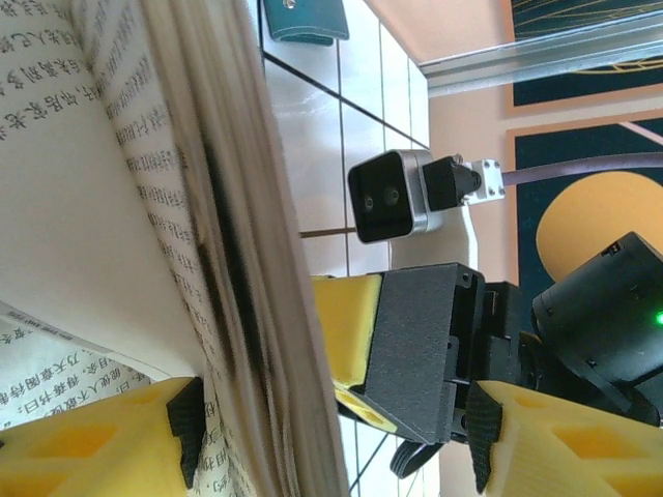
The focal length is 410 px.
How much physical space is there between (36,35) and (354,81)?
25.5 centimetres

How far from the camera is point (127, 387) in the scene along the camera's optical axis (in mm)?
143

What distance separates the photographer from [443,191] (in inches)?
7.23

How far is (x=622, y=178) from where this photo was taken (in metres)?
0.547

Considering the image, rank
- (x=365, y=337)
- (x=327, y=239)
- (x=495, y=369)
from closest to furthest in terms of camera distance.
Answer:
1. (x=365, y=337)
2. (x=495, y=369)
3. (x=327, y=239)

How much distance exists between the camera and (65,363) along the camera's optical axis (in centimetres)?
12.5

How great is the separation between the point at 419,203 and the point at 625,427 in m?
0.130

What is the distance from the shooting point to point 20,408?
0.373 feet

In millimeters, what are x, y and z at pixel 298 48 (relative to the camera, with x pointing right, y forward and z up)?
(-19, 254, 126)

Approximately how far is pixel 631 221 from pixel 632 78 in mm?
187

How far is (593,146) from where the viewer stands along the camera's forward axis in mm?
557

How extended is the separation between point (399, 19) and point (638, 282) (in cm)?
37.7

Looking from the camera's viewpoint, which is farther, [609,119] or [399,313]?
[609,119]

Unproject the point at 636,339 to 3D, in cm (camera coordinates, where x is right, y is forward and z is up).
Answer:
(12.7, 16.8, -3.7)

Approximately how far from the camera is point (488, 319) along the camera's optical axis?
0.159 meters

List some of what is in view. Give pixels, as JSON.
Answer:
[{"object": "book", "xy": [83, 155]}]

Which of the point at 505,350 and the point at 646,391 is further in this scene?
the point at 646,391

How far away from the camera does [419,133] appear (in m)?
0.520
